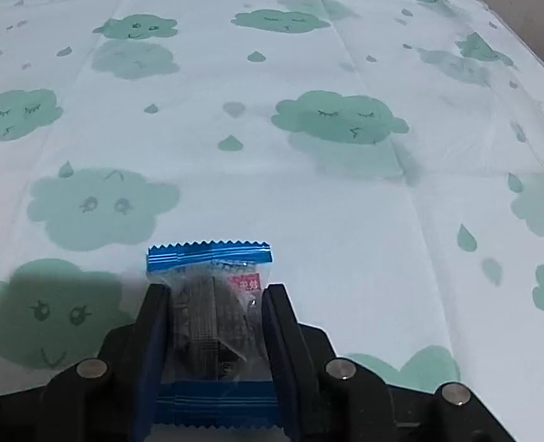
The range from the camera to the cloud-print desk located at column 284, row 148 is 181 mm.
Seen from the camera, the spot at pixel column 4, row 354 lies at a depth of 108 mm.
From the lens, the spot at pixel column 458, row 260 is about 152 mm away.
The direct distance between the cloud-print desk located at column 284, row 148 and the spot at pixel column 118, row 68 works out to 121 mm.
distance from the spot at pixel column 95, row 405 to the spot at pixel column 458, row 260 is roughly 144 mm
The depth of the spot at pixel column 95, row 405 is 66 mm.
Along the camera's viewing axis, the spot at pixel column 470, row 167 is 188 mm out.
The estimated depth of the spot at pixel column 118, row 68 from the camera is 213 mm.
